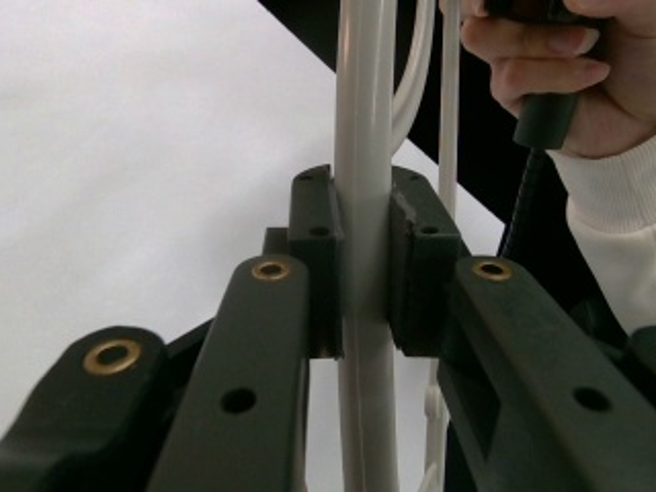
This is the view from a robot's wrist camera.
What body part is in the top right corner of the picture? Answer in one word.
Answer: Hand
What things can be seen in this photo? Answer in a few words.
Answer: A gripper, white tubes, a hand and a sleeve
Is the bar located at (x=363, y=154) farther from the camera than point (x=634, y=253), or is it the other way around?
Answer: Point (x=634, y=253) is the more distant one.
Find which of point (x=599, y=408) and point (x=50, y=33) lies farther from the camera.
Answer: Point (x=50, y=33) is the farther one.
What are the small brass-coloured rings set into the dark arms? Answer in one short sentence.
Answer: They are metal bushings at the gripper's joints.
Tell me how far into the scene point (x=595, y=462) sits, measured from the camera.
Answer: It's 4.5 centimeters away.
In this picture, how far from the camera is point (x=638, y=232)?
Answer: It's roughly 24.0 centimeters from the lens.
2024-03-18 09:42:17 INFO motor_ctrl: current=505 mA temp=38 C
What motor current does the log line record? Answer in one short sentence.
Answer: The log line records a motor current of 505 mA.
